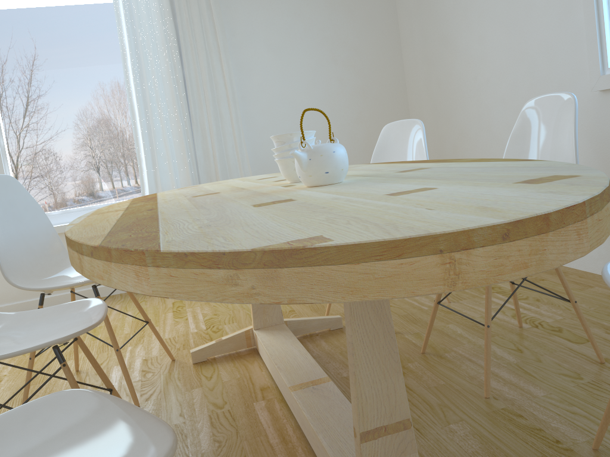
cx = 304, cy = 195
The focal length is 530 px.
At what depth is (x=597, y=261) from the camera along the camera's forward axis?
2.63 meters

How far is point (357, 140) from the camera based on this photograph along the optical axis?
414 cm

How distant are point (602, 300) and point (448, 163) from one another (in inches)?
49.0

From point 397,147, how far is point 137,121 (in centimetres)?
190

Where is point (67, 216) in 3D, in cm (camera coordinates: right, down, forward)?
(-164, 15, 365)

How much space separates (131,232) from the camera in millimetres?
957

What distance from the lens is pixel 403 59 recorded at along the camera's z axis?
13.8 ft

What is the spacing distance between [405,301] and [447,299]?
0.21 meters

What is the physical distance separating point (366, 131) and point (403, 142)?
1.54 meters

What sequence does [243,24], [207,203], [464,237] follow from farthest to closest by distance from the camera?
[243,24], [207,203], [464,237]

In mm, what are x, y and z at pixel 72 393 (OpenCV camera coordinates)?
(-397, 338, 901)

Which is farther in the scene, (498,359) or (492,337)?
(492,337)

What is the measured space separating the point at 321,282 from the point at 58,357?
0.99 meters

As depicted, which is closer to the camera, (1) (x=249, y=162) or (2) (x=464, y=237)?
(2) (x=464, y=237)

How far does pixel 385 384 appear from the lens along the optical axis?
1.05m

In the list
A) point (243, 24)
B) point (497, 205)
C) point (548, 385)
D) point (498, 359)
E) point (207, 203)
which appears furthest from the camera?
point (243, 24)

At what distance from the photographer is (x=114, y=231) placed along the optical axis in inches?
40.5

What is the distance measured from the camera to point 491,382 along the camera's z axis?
170 centimetres

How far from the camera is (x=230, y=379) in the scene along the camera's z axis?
2007 mm

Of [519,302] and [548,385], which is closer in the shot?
[548,385]

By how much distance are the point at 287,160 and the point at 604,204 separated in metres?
1.08

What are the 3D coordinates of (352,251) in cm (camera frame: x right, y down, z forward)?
(5, 6, 58)

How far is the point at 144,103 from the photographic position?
12.0 feet
